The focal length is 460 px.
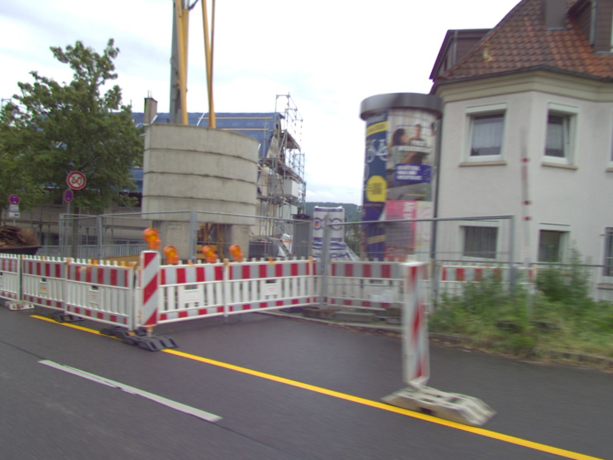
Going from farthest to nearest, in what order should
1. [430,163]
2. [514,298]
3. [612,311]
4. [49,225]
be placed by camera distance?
1. [49,225]
2. [430,163]
3. [612,311]
4. [514,298]

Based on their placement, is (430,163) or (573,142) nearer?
(430,163)

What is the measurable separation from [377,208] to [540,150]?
13.1 metres

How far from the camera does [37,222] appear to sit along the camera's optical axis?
90.4 ft

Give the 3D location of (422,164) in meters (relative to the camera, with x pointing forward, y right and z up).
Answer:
(8.82, 2.13, 1.19)

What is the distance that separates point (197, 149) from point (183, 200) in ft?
4.23

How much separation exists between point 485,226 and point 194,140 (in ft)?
25.7

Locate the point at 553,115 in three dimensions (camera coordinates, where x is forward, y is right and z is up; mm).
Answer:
(12903, 6516, 2943)

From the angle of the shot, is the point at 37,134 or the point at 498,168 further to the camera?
the point at 37,134

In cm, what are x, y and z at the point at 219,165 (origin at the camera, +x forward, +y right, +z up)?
(1182, -227, 161)

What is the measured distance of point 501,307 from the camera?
765 cm

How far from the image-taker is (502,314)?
25.3 feet

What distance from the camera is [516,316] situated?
21.8ft

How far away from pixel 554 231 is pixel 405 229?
445 inches

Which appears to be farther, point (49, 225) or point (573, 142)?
point (49, 225)

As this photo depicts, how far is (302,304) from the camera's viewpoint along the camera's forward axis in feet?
30.5

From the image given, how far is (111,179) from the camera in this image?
15.2m

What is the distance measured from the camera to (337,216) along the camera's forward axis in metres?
17.1

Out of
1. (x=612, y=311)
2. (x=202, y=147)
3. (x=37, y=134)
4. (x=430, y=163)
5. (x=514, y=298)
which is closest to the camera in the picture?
(x=514, y=298)

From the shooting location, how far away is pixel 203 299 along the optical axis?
7.82 m

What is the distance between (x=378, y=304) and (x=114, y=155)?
432 inches

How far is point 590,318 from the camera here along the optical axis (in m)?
6.86

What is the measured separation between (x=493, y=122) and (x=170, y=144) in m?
8.52
